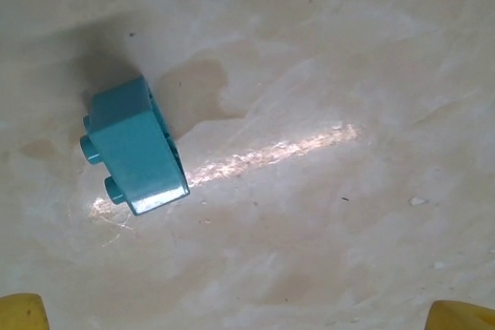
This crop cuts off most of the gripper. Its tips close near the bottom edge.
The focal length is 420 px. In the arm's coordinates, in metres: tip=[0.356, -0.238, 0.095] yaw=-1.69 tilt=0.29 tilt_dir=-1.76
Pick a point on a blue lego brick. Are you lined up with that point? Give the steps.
Blue lego brick: pixel (133, 148)
Spot straight below the gripper: (178, 166)
Offset right in the image ≈ -0.018 m
Offset up in the image ≈ 0.024 m
Image right, in the arm's axes = (cos(yaw), sin(yaw)) = (cos(-1.69), sin(-1.69)) = (-0.119, -0.993)
Image up, in the arm's axes = (-sin(yaw), cos(yaw)) = (0.993, -0.119)
Move = offset right × image right + offset up × image up = -0.018 × (-0.119, -0.993) + 0.024 × (0.993, -0.119) = (0.026, 0.015) m
Target = tip + move = (0.356, -0.238) + (0.026, 0.015) = (0.382, -0.223) m
Distance to move = √(0.026² + 0.015²) = 0.030 m
Lined up (within 0.02 m)? 0.030 ≥ 0.02, so no
